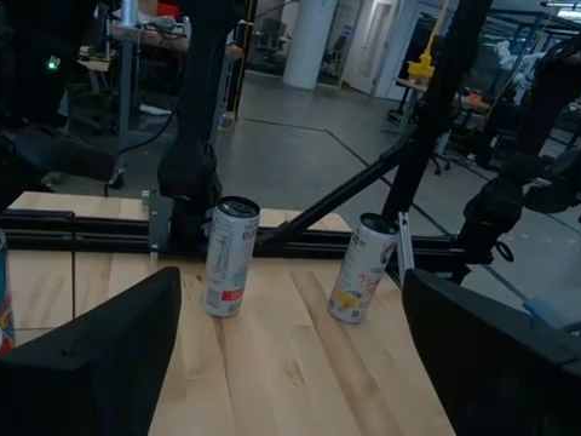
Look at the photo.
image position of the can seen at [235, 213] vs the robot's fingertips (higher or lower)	Higher.
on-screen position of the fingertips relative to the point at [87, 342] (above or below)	Above.
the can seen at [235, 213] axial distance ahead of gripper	0.34 m.
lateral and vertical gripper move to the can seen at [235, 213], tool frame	0.05 m to the left / 0.09 m down.
